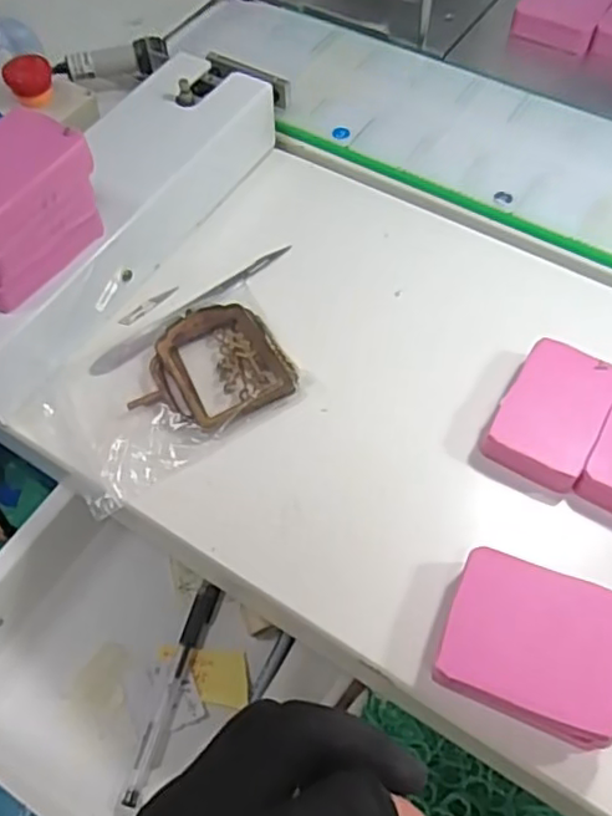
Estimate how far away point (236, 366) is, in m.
0.368
